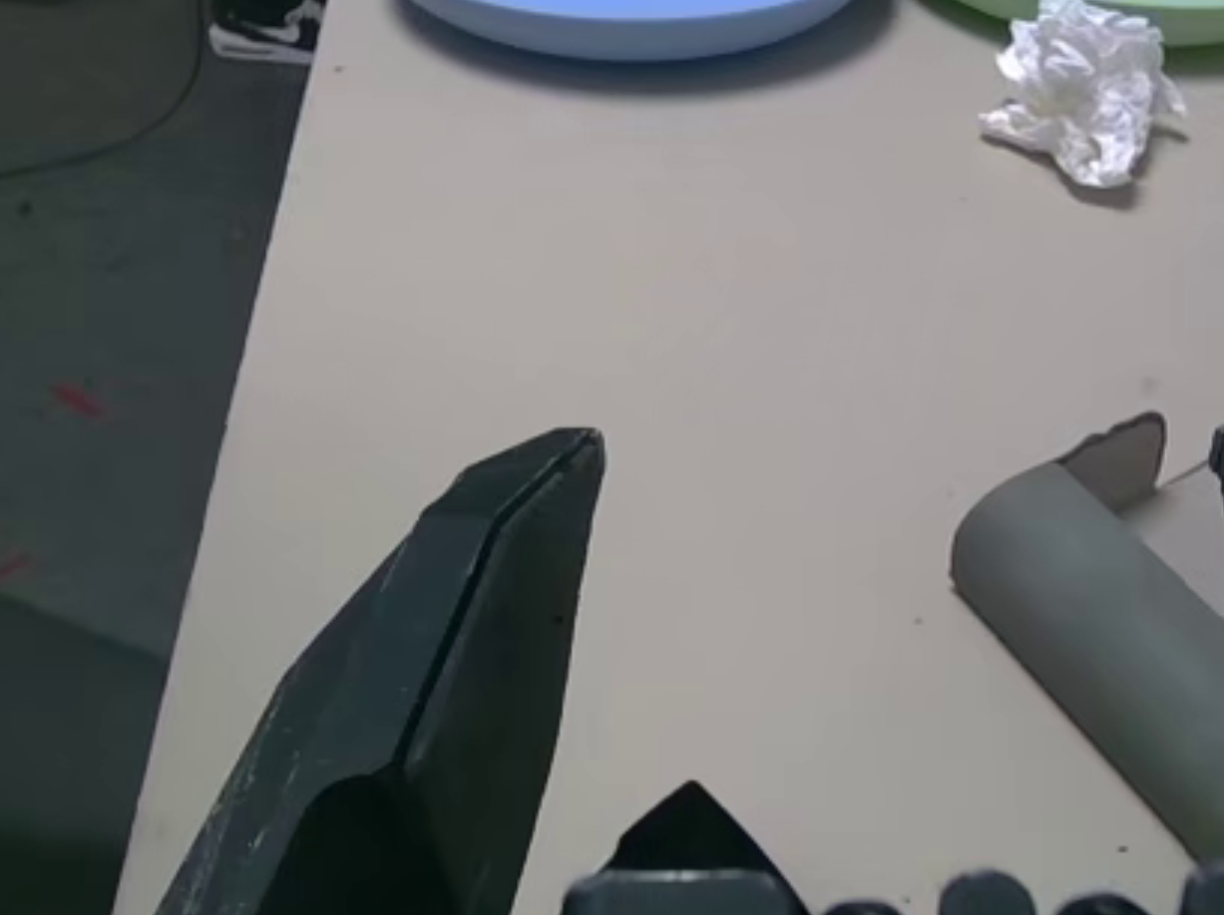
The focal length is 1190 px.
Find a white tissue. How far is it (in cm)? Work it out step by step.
Pixel: (1084, 76)
Opposite edges: (1008, 48), (1154, 123)
Apparent span = √((1154 − 1008)² + (123 − 48)²) = 164 px
Actual span ≈ 4.9 cm
Depth = focal length × actual span / apparent span = 1190 × 4.9 / 164 = 35.6 cm
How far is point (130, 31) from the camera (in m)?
2.049
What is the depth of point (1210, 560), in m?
0.234
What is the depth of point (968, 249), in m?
0.319
